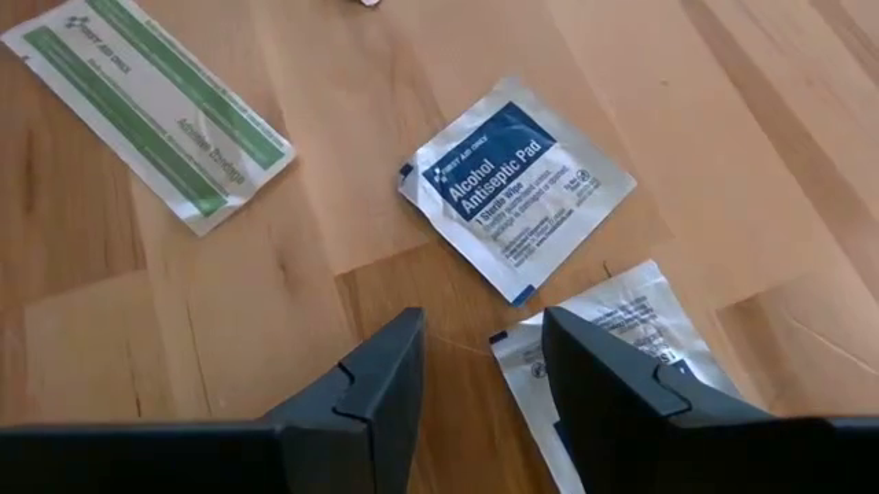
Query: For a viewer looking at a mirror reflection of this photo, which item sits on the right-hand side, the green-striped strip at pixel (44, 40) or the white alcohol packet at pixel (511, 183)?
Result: the green-striped strip
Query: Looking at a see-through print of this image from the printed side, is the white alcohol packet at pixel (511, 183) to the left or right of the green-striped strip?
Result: right
